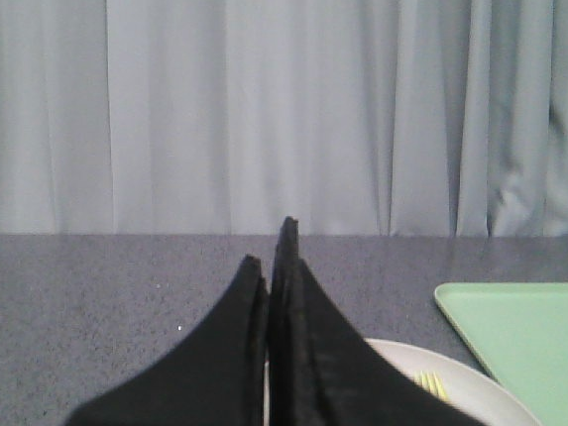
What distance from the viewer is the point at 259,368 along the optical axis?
9.0 cm

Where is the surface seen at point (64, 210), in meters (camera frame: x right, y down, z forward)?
(-0.341, -0.004, 0.758)

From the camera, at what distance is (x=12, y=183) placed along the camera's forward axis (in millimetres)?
742

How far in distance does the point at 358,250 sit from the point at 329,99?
23.2 cm

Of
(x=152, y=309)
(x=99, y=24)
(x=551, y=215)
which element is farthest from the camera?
(x=551, y=215)

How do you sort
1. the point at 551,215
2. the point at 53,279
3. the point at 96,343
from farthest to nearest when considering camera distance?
the point at 551,215, the point at 53,279, the point at 96,343

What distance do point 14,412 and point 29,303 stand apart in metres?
0.19

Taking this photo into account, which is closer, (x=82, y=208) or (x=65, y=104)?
(x=65, y=104)

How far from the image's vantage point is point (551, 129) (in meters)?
0.78

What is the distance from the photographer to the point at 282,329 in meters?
0.10

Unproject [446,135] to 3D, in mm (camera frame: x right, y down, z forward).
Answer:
(252, -121, 754)

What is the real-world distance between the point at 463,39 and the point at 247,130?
35.2 cm

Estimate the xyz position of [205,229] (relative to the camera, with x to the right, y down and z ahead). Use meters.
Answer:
(-0.127, 0.026, 0.787)

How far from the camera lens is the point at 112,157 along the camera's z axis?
0.73 meters

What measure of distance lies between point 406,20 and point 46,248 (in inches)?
24.27

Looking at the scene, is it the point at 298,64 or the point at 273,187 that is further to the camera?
the point at 273,187

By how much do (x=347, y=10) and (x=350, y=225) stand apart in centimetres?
33.3

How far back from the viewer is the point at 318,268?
2.199 feet

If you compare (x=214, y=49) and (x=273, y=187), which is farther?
(x=273, y=187)

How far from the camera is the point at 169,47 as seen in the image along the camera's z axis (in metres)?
0.70

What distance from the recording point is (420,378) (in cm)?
43.3

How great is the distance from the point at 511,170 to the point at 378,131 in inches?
9.10

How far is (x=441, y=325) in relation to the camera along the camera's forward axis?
541 mm
